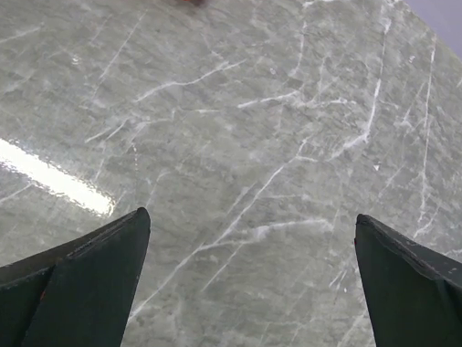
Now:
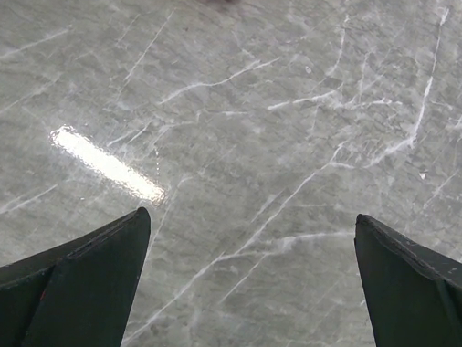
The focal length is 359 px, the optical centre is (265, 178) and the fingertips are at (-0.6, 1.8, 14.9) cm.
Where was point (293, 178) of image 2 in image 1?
[264, 171]
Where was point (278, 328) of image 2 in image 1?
[257, 312]
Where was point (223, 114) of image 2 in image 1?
[196, 112]
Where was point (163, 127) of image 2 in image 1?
[140, 124]
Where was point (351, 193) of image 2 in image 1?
[316, 184]
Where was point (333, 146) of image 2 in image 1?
[298, 141]
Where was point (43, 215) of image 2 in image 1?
[22, 213]
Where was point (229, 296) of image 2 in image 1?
[210, 284]
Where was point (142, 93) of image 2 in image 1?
[118, 91]
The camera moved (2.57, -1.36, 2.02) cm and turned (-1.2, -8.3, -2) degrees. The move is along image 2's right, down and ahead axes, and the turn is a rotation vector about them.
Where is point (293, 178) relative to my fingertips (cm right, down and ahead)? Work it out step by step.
In image 1: (264, 171)
Lens distortion: small
With the camera's turn undone = (264, 171) rotated by (1.2, 8.3, 2) degrees = (317, 164)
Parallax in x = 317 - 293 = 24 px
Pixels from centre = 317 - 265 = 52 px
Depth = (focal length * move right - pixels from centre * move ahead) / parallax = (359 * 2.57 - 52 * 2.02) / 24 = (922.63 - 105.04) / 24 = 817.59 / 24 = 34.1 cm
Right of the camera = (x - centre x) * depth / focal length = (293 - 265) * 34.1 / 359 = 2.7 cm
Down from the camera = (y - centre y) * depth / focal length = (178 - 178) * 34.1 / 359 = 0.0 cm
Offset = (right, down, depth) - fingertips = (2.7, 0.0, 34.1) - (-0.6, 1.8, 14.9) = (3.3, -1.8, 19.2) cm
Would the fingertips close on that exact spot? no
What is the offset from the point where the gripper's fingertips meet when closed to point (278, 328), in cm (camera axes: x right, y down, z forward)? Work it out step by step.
In image 1: (257, 312)
Lens distortion: small
With the camera's turn undone = (257, 312) rotated by (1.2, 8.3, 2) degrees = (305, 305)
Parallax in x = 305 - 278 = 27 px
Pixels from centre = 305 - 265 = 40 px
Depth = (focal length * move right - pixels from centre * move ahead) / parallax = (359 * 2.57 - 40 * 2.02) / 27 = (922.63 - 80.8) / 27 = 841.83 / 27 = 31.2 cm
Right of the camera = (x - centre x) * depth / focal length = (278 - 265) * 31.2 / 359 = 1.1 cm
Down from the camera = (y - centre y) * depth / focal length = (328 - 178) * 31.2 / 359 = 13.0 cm
Offset = (right, down, depth) - fingertips = (1.1, 13.0, 31.2) - (-0.6, 1.8, 14.9) = (1.7, 11.2, 16.3) cm
Would the fingertips close on that exact spot? no
